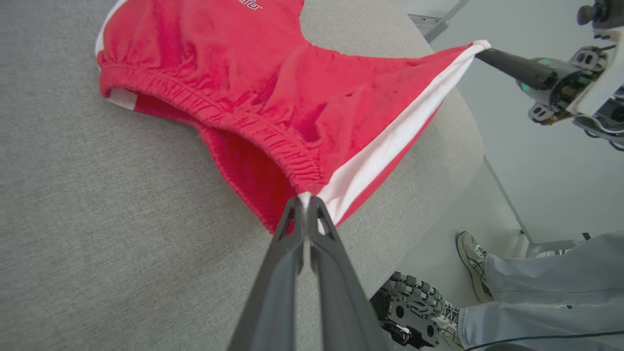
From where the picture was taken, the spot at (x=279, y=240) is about 7.8 centimeters away.
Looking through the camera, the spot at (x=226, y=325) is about 17.4 centimeters away.
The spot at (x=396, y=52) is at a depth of 47.0 centimeters.
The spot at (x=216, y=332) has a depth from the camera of 16.9 centimeters.
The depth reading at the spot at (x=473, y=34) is 103.4 centimeters.
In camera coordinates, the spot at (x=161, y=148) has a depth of 18.6 centimeters.
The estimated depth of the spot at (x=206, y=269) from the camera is 17.7 centimeters.
